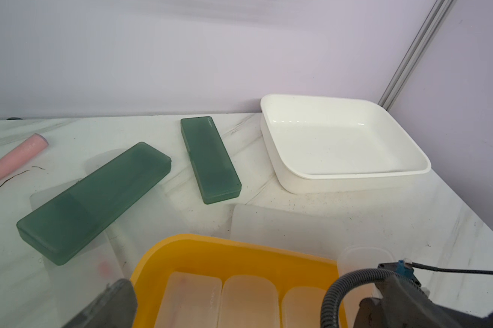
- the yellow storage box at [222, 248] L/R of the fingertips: left
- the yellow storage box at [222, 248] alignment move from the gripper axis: left 0.05 metres, then down 0.16 metres
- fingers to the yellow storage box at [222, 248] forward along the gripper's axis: 0.17 metres
